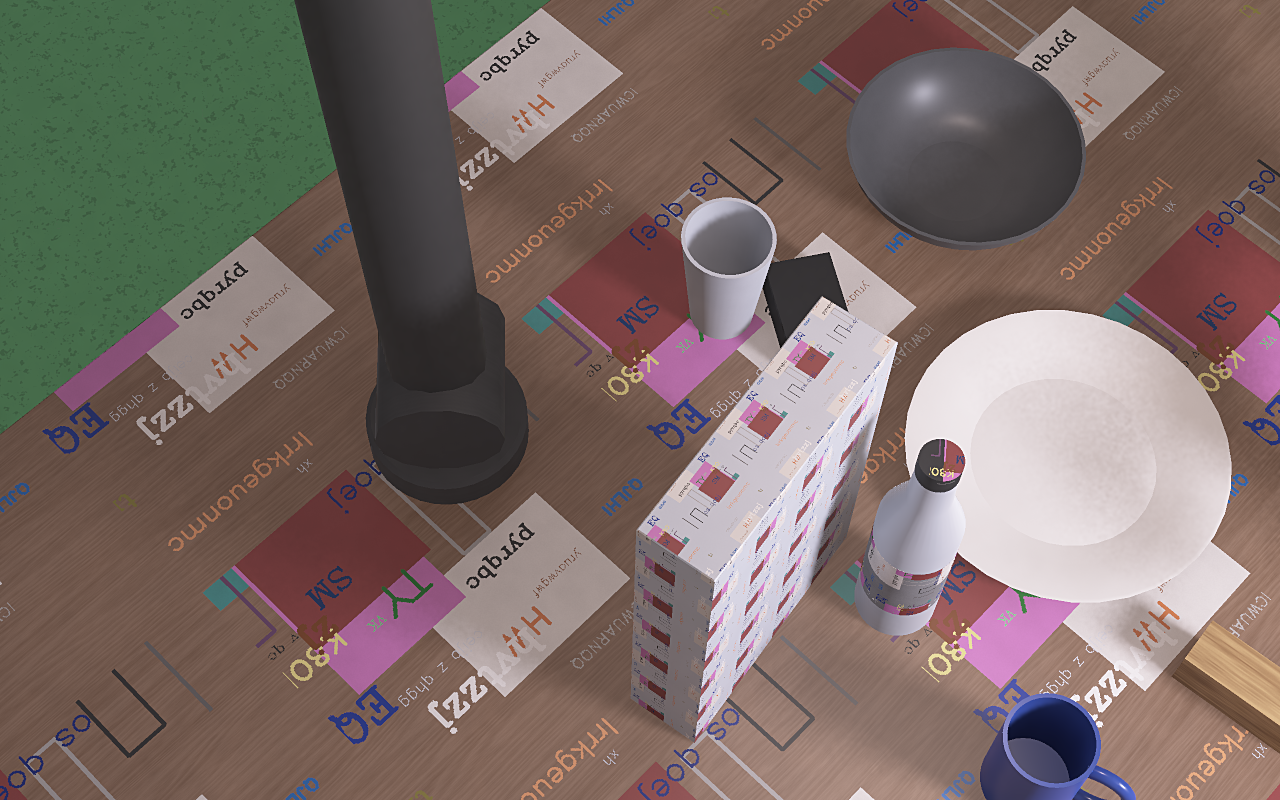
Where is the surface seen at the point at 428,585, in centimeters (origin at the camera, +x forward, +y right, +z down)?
(146.5, -15.6, 13.7)

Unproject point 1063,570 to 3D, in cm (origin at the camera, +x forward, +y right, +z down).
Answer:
(146.5, 31.2, 12.6)

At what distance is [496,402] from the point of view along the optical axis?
141.1cm

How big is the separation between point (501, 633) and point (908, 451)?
13.15 inches

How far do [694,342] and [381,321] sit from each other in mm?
323

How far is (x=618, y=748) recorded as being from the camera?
4.623 ft

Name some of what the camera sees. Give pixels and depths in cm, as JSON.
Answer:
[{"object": "box", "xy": [754, 517], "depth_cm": 116.7}, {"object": "cup", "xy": [726, 251], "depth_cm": 154.6}]

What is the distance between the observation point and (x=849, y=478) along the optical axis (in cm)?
135.1

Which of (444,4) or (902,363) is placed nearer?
(902,363)

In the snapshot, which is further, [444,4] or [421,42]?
[444,4]

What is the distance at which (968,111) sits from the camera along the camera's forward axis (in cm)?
165.4

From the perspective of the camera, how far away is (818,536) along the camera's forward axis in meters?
1.38

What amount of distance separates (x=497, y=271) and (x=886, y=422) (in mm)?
332

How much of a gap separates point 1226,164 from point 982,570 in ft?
1.45

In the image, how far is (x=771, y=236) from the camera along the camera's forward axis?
4.870ft

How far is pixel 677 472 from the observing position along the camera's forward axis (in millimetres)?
1511

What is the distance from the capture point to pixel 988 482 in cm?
150.6

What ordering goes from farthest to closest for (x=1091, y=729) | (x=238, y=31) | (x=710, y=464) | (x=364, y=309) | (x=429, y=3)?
(x=238, y=31), (x=364, y=309), (x=1091, y=729), (x=710, y=464), (x=429, y=3)
